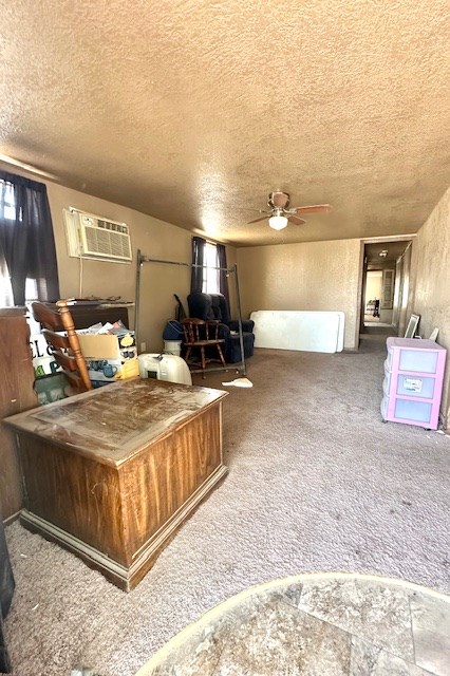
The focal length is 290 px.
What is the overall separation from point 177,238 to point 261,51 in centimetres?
338

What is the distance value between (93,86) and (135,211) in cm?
231

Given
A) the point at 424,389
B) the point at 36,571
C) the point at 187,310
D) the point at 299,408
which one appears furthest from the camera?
the point at 187,310

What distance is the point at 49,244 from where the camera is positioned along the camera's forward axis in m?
2.61

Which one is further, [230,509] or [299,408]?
[299,408]

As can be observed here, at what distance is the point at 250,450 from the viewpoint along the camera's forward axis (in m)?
2.08

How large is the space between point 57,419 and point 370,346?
5905mm

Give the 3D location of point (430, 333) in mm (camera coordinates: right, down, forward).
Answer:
(2177, -50, 3102)

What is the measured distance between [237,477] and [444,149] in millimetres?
2641

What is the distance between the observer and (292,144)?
2012mm

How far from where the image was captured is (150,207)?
11.5 ft

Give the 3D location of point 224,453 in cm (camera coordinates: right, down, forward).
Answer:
(0, 81, 204)

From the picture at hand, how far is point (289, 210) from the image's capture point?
123 inches

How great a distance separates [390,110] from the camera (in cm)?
163

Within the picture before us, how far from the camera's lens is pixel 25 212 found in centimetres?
245

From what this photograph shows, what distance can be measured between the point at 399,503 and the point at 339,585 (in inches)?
25.9

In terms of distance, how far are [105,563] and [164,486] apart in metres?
0.34

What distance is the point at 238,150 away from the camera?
6.87 feet

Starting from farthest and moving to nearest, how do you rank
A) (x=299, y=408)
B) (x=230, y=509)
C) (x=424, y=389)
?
(x=299, y=408) > (x=424, y=389) > (x=230, y=509)

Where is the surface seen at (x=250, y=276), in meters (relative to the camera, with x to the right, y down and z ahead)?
(0.57, -1.37, 6.49)

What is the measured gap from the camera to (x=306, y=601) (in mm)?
1065

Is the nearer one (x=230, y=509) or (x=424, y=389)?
(x=230, y=509)

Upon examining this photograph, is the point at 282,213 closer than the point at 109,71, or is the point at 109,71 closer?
the point at 109,71
